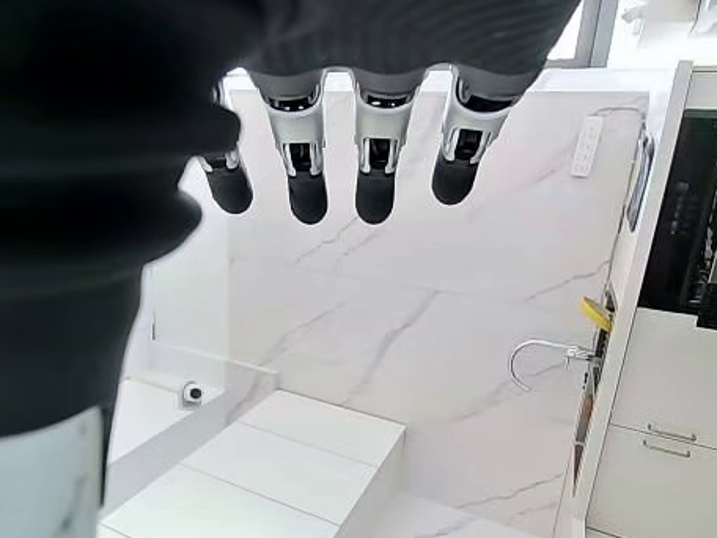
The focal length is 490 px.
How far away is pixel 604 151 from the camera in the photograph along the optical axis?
1.877 metres

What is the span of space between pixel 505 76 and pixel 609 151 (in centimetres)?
202.0

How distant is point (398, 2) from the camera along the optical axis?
3.03 inches

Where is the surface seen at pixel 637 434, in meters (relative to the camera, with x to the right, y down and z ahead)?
(0.856, 0.511, 1.545)

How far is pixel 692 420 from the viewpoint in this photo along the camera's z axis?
58.47 inches

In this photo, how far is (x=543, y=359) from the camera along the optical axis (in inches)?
82.01

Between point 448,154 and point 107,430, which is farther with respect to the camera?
point 448,154

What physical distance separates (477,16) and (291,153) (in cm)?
8.3

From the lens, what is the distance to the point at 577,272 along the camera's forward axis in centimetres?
198.1

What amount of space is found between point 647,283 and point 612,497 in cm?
70.7

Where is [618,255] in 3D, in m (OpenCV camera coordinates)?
(0.868, -0.041, 1.694)

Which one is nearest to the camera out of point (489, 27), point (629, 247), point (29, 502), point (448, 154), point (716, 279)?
point (29, 502)

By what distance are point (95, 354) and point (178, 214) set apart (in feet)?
0.069

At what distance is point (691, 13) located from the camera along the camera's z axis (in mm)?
1463

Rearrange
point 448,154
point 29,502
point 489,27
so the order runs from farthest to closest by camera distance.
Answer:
point 448,154 → point 489,27 → point 29,502

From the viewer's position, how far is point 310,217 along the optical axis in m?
0.184

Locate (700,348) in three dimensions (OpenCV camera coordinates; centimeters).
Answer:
(96.9, 22.8, 144.3)

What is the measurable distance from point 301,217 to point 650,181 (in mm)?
1462

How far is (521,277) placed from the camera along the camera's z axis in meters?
2.061

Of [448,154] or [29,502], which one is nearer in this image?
[29,502]

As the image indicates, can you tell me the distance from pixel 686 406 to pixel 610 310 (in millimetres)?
338

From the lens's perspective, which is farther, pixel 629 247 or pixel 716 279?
pixel 629 247

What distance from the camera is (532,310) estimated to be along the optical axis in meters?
2.069
